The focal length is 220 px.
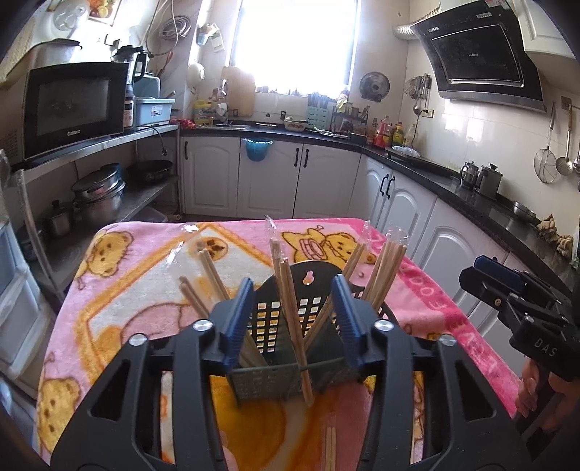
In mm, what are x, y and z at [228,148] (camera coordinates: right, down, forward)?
(-394, -538, 1355)

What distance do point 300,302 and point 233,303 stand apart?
14.5 centimetres

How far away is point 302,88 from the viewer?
67.11 inches

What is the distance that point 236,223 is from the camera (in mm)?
586

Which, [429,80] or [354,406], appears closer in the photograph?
[354,406]

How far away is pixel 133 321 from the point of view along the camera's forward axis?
0.267 m

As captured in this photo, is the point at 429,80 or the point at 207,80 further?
the point at 207,80

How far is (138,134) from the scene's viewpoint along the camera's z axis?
77.3cm

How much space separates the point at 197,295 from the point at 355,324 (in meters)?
0.102

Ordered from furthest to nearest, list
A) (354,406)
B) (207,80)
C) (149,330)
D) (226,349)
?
(207,80)
(149,330)
(354,406)
(226,349)

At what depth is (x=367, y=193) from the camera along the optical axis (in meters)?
1.344

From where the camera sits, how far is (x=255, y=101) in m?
1.710

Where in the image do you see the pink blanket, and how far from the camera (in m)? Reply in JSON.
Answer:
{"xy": [120, 290], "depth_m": 0.311}

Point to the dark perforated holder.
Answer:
(286, 326)

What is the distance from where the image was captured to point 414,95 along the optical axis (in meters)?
1.483

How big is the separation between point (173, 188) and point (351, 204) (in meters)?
1.284

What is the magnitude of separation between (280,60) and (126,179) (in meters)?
1.616

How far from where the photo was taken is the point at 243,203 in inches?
61.69

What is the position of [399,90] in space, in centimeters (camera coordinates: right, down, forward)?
(104.5, -133.9, 162.7)
